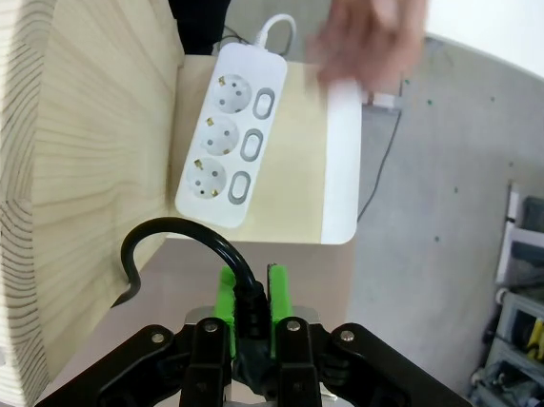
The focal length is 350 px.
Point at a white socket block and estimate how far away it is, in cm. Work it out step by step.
Position in the image: (229, 144)
Opposite edges: (197, 125), (266, 144)
Apparent span = √((266 − 197)² + (144 − 125)²) = 72 px
Physical span ≈ 6.8 cm
Distance from the camera = focal length × physical span ÷ apparent span = 350 × 6.8 ÷ 72 = 33.1 cm
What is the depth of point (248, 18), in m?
1.27
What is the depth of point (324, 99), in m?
0.36
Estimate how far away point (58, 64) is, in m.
0.10
